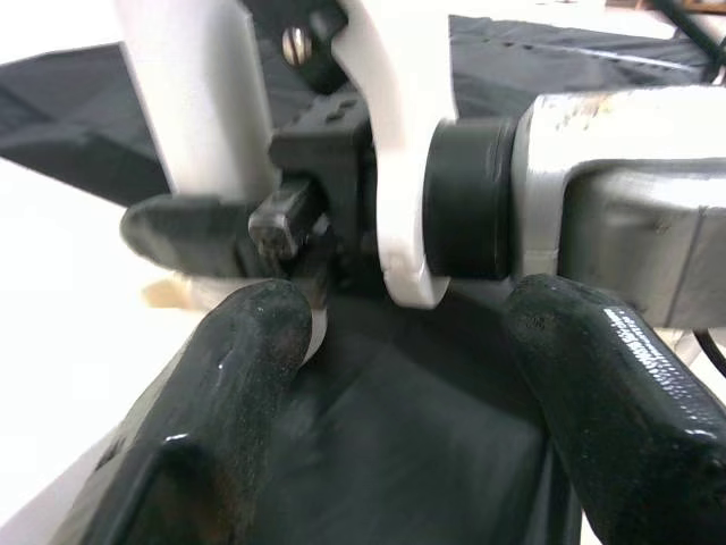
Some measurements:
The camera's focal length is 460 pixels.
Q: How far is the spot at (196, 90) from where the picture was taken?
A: 11.9 centimetres
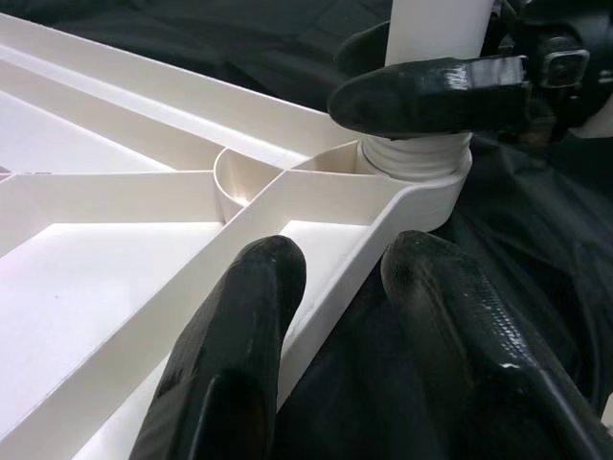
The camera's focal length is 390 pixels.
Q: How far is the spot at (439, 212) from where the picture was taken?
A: 16.8 centimetres
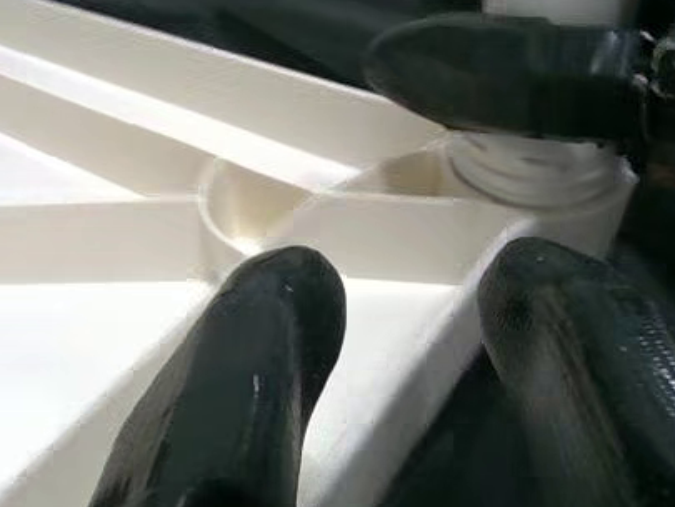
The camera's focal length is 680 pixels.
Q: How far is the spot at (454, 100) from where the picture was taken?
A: 14.2 centimetres
